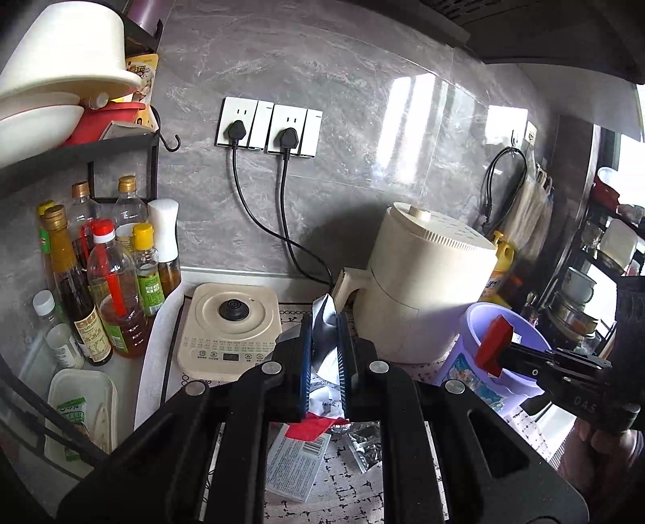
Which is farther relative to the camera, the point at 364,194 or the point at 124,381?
the point at 364,194

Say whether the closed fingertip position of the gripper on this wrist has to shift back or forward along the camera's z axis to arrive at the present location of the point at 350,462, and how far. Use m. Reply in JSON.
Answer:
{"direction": "forward", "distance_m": 0.114}

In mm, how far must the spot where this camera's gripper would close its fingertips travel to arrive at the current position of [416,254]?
253

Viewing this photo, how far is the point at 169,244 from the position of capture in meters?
0.372

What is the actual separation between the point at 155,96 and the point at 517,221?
3.033 feet

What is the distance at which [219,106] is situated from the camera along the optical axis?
0.341m

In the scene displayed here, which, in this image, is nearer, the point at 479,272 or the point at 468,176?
the point at 479,272

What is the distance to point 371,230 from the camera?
0.536 meters

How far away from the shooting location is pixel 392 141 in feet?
1.467

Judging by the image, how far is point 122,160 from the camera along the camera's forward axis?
0.323 metres

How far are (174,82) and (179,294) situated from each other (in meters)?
0.401

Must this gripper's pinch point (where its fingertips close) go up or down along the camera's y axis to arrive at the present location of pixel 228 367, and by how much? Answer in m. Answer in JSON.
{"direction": "down", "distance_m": 0.125}

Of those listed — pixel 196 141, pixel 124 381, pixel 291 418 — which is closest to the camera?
pixel 291 418

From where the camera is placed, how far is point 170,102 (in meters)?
0.310

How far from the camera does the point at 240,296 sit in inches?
18.53

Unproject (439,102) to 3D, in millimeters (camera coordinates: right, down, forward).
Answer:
(259, -341, 421)

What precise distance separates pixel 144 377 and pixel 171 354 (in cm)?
8.6

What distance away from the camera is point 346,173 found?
0.461 metres

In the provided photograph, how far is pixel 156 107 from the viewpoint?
30.4cm

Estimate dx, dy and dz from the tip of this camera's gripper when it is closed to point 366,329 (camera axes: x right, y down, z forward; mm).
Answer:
(82, 95, 308)

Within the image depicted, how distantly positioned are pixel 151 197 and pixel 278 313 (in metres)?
0.326

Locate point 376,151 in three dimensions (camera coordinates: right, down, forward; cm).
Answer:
(10.8, -21.2, 45.1)

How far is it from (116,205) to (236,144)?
9.91 inches

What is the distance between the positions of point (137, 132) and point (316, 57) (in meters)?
0.321

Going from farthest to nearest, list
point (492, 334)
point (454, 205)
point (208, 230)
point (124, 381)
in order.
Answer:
point (454, 205) → point (208, 230) → point (124, 381) → point (492, 334)

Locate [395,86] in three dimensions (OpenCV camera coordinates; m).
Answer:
(0.145, -0.339, 0.389)
